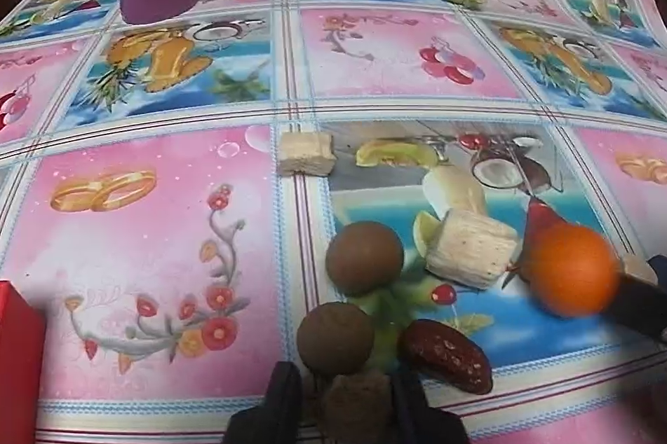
Query: If crop_x is updated from the brown round fruit located at (335,339)'s center x to the red date's center x, does the crop move toward the right or left?
[A] left [B] right
Result: [B]
Query: If this photo were rotated 180 degrees, which would then sit nearer the bottom edge, the brown round fruit located at (335,339) or the tan chunk?
[A] the tan chunk [B] the brown round fruit
Result: [B]
Query: Suppose a light puff of air blows the red date slightly toward the camera's left. Do the red date and the brown round fruit located at (335,339) end up closer together or further apart?
[A] further apart [B] closer together
Result: [B]
Query: To push the red box located at (15,351) off the farther of the photo's left and right edges, which side of it do I poke, left or right?
[A] right [B] left
Result: [B]
